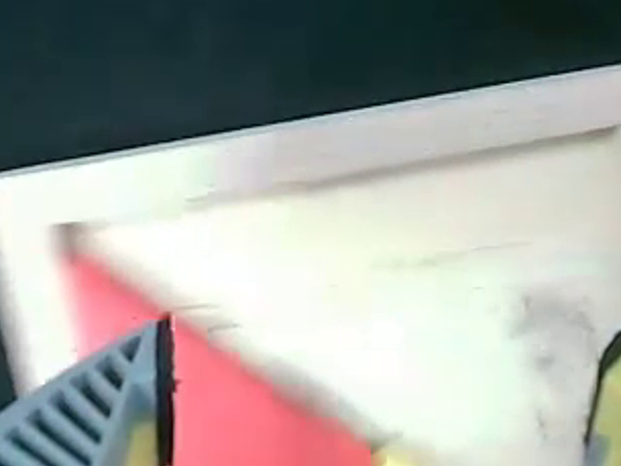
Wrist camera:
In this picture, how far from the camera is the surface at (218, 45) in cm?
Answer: The surface at (218, 45) sits about 15.2 cm away.
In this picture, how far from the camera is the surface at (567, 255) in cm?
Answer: The surface at (567, 255) sits about 16.4 cm away.
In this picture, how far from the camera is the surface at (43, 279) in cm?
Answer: The surface at (43, 279) sits about 15.4 cm away.
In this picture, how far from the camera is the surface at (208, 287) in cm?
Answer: The surface at (208, 287) sits about 15.8 cm away.
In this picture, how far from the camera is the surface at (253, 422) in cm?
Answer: The surface at (253, 422) sits about 16.5 cm away.
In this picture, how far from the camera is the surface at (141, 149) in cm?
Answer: The surface at (141, 149) sits about 15.3 cm away.
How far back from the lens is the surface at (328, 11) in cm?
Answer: Maybe 15.2 cm.
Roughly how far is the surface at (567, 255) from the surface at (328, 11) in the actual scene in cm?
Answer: About 5.8 cm apart.
